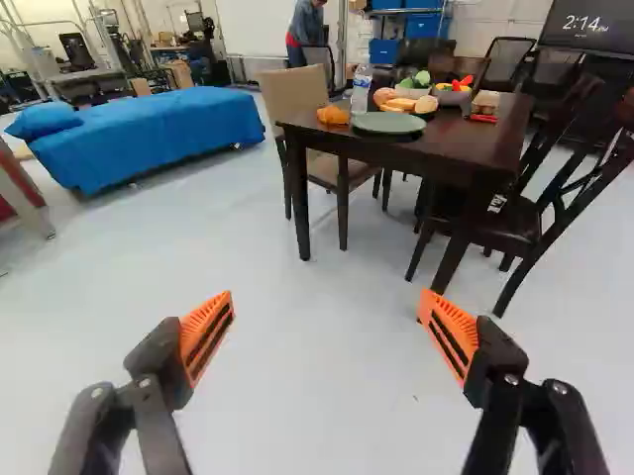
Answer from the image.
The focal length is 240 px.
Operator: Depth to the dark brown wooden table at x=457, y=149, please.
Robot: The dark brown wooden table at x=457, y=149 sits about 66.3 centimeters away.
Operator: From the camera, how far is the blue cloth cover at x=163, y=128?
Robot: Its depth is about 191.5 centimeters.
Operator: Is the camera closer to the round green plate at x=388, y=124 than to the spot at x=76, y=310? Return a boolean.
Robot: True
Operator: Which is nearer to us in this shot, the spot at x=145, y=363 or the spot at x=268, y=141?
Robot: The spot at x=145, y=363 is closer.
